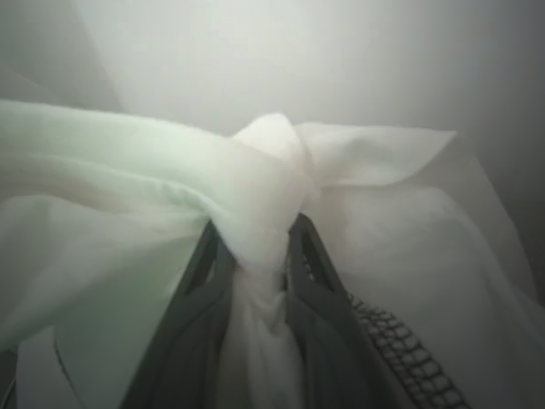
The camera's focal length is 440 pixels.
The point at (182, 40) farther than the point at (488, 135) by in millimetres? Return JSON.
{"answer_mm": 123}
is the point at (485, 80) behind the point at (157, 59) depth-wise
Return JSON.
{"answer": false}
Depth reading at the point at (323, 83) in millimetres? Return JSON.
{"answer_mm": 550}
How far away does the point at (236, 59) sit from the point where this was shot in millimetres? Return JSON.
{"answer_mm": 592}
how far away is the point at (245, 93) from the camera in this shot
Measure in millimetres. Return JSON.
{"answer_mm": 627}
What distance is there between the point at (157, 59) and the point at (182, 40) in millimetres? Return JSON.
{"answer_mm": 70}
